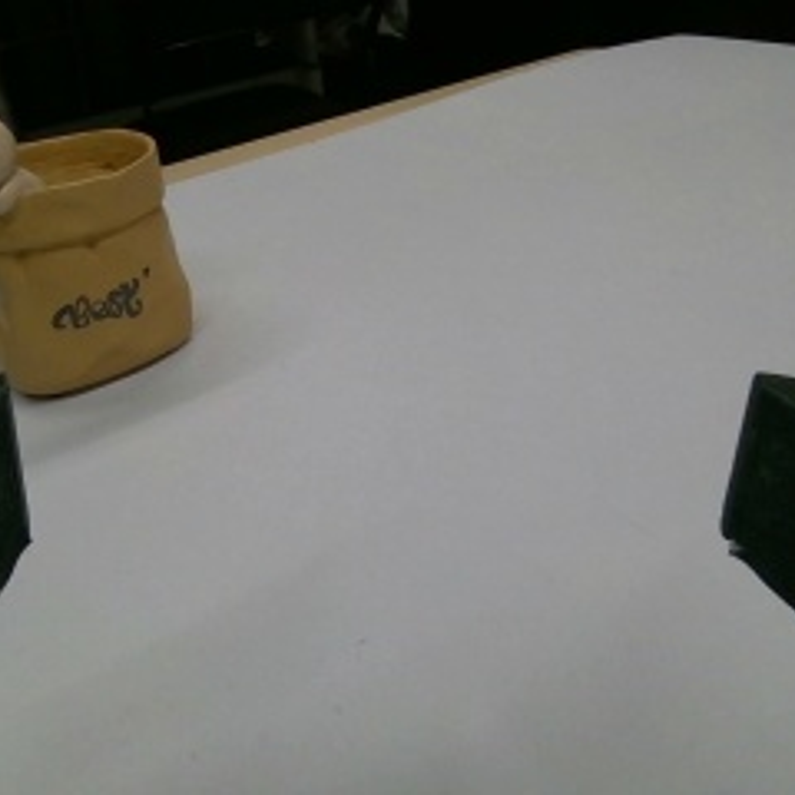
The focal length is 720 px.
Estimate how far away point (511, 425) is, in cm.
23.5
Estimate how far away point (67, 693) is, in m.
0.170
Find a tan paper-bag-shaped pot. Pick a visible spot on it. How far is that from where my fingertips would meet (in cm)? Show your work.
Where the fingertips would meet: at (388, 410), depth: about 11.2 cm
Tan paper-bag-shaped pot: at (84, 303), depth: about 25.3 cm
Forward = object depth - fingertip depth = 25.3 - 11.2 = 14.1 cm
Right of the fingertips: about -9.5 cm
Down from the fingertips: about -3.5 cm
Total distance = sqrt(forward^2 + right^2 + down^2) = sqrt(14.1^2 + (-9.5)^2 + (-3.5)^2) = 17.4 cm
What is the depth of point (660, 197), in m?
0.368
